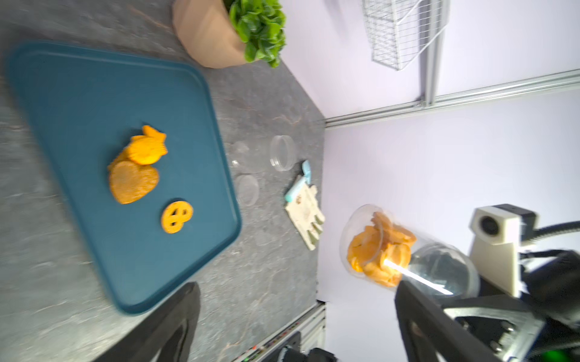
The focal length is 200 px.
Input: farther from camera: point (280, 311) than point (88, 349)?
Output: Yes.
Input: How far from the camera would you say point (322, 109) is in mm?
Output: 835
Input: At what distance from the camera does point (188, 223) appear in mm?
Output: 327
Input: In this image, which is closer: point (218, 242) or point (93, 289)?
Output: point (93, 289)
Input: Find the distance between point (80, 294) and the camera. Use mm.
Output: 221
